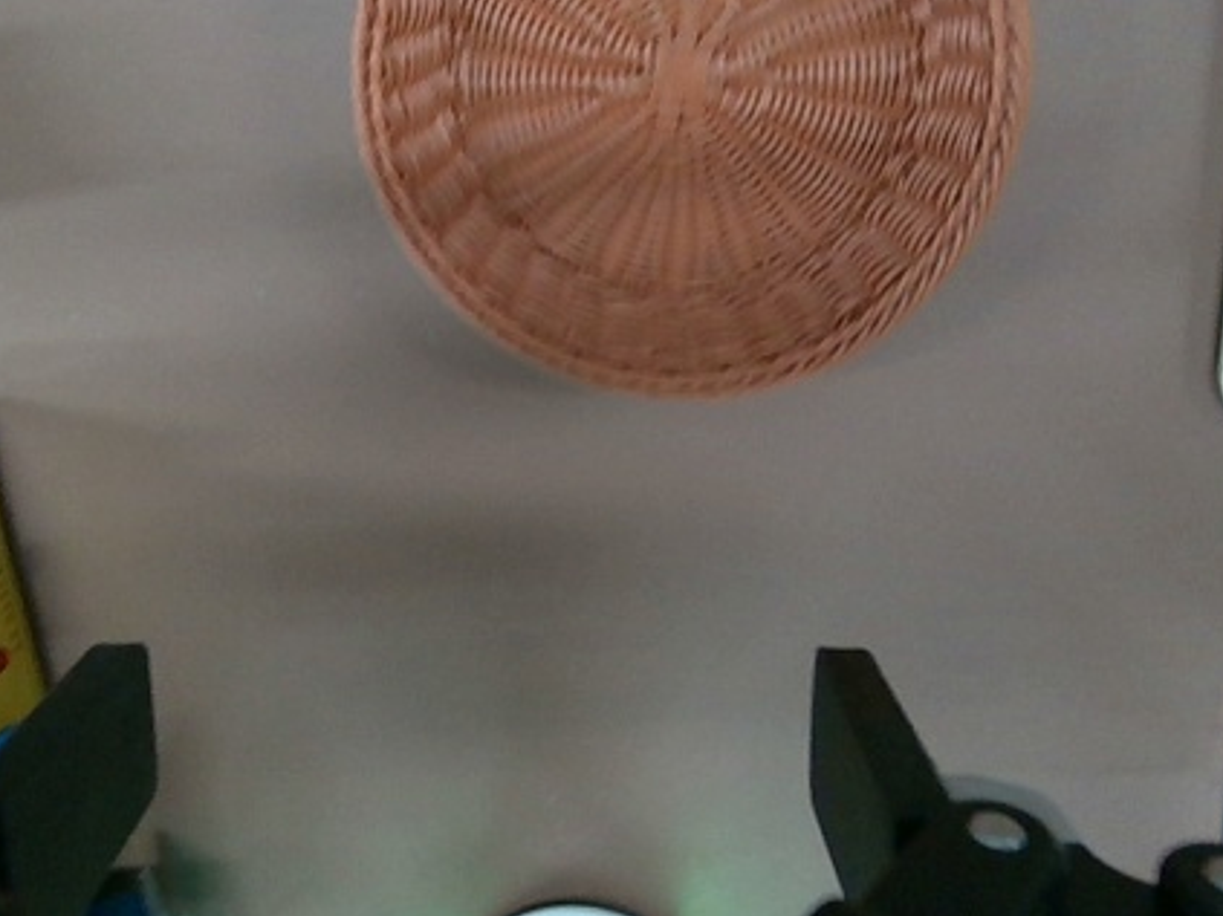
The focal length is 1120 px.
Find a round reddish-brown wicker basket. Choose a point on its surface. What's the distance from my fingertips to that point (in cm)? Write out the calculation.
Where the fingertips would meet: at (491, 666), depth ≈ 16.3 cm
Round reddish-brown wicker basket: at (692, 33), depth ≈ 52.2 cm
Ahead = object depth - fingertip depth = 52.2 - 16.3 = 35.9 cm
Right of the fingertips ≈ 6.7 cm
Down from the fingertips ≈ -18.0 cm
Distance = √(ahead² + right² + down²) = √(35.9² + 6.7² + (-18.0)²) = 40.7 cm
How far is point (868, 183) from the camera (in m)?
0.536
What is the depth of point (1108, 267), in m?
0.557
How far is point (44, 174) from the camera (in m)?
0.578
